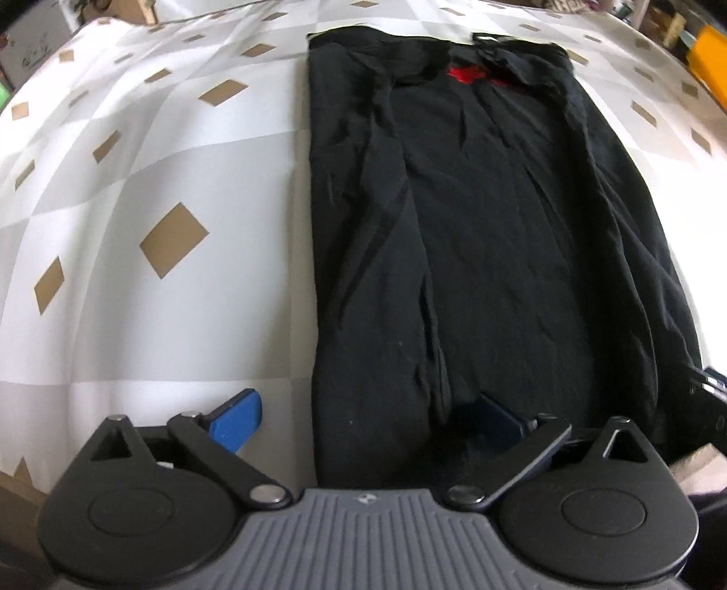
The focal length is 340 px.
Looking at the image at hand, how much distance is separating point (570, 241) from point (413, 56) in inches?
8.81

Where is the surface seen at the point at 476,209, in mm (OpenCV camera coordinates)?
(67, -64, 192)

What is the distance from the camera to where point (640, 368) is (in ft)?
0.456

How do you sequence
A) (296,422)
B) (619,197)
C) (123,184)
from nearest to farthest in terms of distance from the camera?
1. (296,422)
2. (619,197)
3. (123,184)

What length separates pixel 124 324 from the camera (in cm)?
17.4

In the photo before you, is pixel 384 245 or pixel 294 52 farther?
pixel 294 52

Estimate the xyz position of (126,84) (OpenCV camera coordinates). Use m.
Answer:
(-0.388, -0.374, 0.345)

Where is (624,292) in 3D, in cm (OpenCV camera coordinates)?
(14.9, -1.3, 15.4)

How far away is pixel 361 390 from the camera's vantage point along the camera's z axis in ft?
0.485

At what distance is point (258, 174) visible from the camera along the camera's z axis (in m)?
0.214

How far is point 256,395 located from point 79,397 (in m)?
0.147

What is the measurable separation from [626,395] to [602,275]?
74 mm

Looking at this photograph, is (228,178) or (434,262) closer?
(434,262)

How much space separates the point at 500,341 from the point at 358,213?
10.4 centimetres

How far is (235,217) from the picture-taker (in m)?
0.200

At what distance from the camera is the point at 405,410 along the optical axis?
146 millimetres

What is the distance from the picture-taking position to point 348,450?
0.139 m

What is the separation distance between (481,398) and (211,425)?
0.335 feet

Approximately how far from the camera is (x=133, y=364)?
16.4 centimetres

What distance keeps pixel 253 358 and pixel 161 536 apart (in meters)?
0.127

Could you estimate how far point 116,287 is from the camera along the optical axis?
7.31 inches

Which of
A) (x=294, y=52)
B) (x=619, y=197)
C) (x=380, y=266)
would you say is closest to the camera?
(x=380, y=266)
